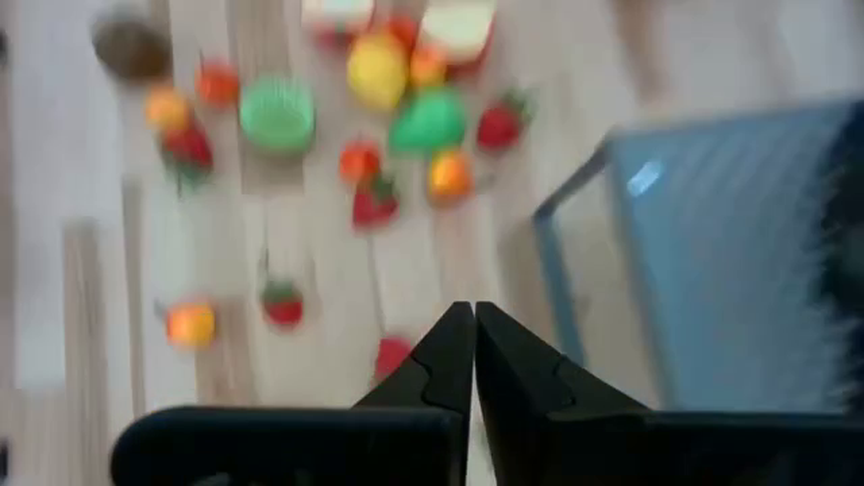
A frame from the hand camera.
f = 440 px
Prompt: In the camera image, the yellow lemon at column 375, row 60 is absent from which side of the orange-yellow round fruit at column 166, row 108: right or left?
Response: left

Prompt: Looking from the camera, where would a wedge on the orange-yellow round fruit at column 166, row 108 stop it from drifting sideways into the yellow lemon, left or right?
Response: right

